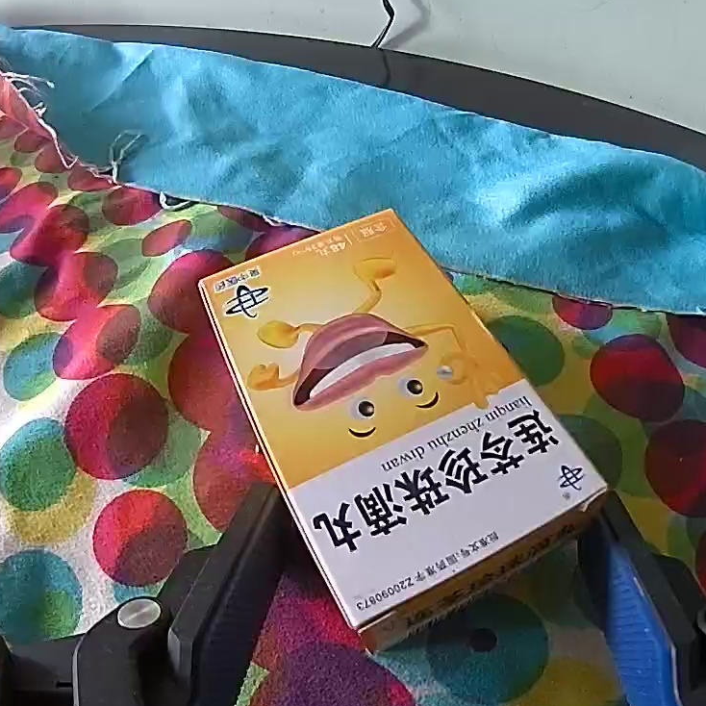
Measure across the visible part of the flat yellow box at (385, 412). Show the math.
Actual size: about 4.9 cm
Opposite edges: (274, 475), (501, 347)
Size in the image = sqrt((501 - 274)^2 + (475 - 347)^2) = 261 px
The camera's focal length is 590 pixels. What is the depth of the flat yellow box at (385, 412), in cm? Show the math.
Distance = focal length * actual size / size in the image = 590 * 4.9 / 261 = 11.1 cm
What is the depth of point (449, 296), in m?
0.125
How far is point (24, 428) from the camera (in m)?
0.127
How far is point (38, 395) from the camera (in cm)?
13.4
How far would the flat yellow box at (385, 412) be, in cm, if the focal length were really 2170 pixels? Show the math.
Distance = focal length * actual size / size in the image = 2170 * 4.9 / 261 = 40.7 cm
